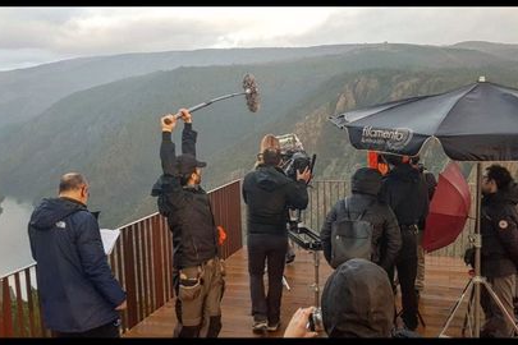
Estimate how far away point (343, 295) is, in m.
1.73
